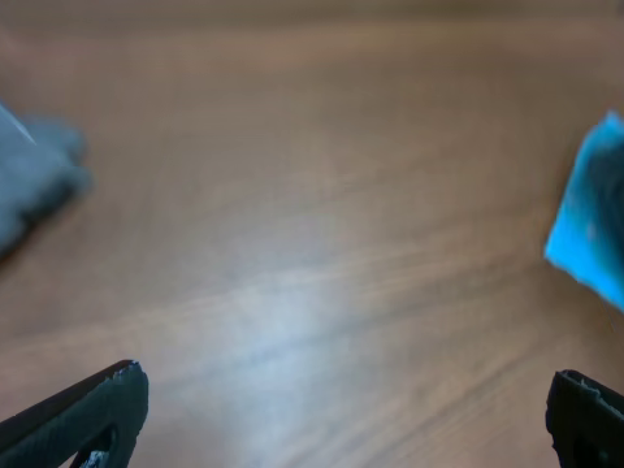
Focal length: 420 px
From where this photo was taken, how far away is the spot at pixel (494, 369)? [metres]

0.464 metres.

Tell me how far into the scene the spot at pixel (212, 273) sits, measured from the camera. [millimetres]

453 millimetres.

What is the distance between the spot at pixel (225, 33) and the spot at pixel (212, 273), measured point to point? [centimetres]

35.1 centimetres.

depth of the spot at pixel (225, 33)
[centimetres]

59.7 centimetres.

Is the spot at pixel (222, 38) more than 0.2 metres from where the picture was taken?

Yes.

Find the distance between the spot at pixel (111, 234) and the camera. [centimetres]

45.1 centimetres.

